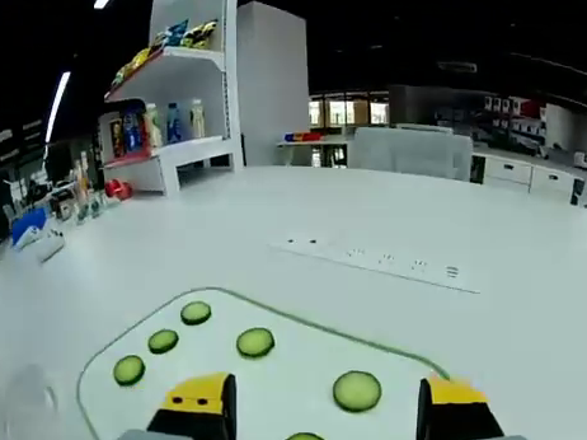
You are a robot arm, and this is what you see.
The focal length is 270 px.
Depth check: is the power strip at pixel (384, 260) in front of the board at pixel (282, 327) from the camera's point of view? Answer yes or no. No.
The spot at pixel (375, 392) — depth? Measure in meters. Around 0.14 meters.
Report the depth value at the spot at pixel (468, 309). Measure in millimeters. Around 210 millimeters.
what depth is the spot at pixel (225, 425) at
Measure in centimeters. Around 7 centimeters.
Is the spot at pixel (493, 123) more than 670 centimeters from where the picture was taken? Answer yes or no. No.
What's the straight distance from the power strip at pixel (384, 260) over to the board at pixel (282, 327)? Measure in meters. Around 0.17 meters.
